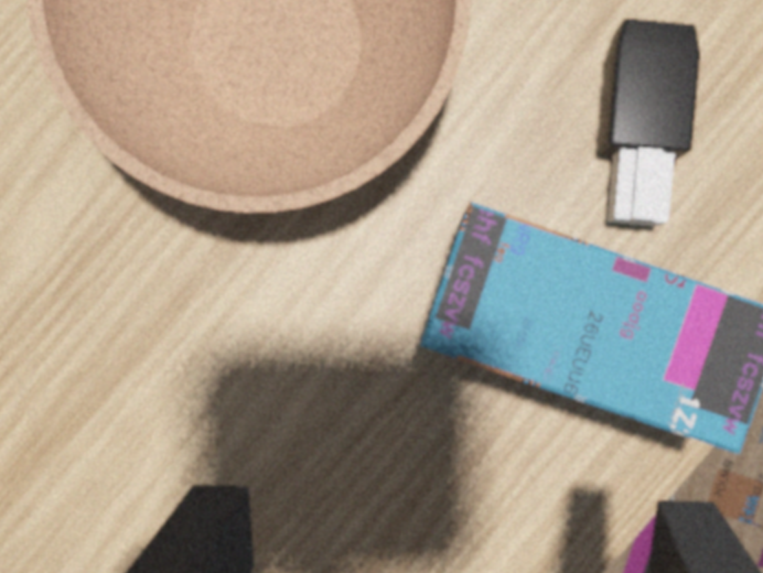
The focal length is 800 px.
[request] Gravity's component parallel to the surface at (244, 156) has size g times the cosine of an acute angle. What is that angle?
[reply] about 42 deg
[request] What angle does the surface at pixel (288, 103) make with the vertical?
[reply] about 90 deg
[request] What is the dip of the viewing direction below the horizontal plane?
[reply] about 87 deg
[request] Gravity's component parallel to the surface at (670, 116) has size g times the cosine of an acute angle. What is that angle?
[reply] about 90 deg
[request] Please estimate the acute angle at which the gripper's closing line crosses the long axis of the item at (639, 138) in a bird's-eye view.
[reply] about 87 deg
